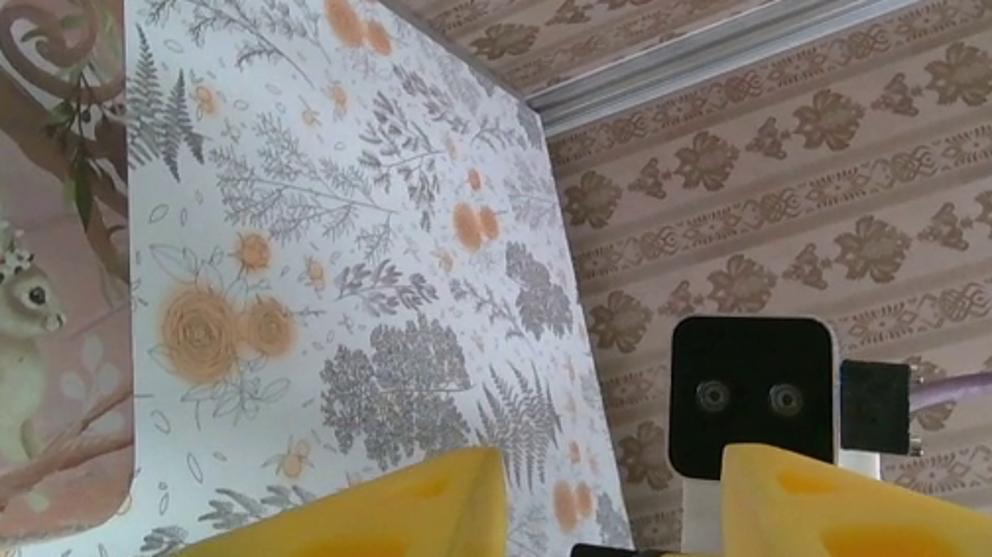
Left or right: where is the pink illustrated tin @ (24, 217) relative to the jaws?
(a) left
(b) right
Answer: (a)
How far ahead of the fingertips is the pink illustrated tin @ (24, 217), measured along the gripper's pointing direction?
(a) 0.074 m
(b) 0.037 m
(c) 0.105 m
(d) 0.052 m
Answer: (c)
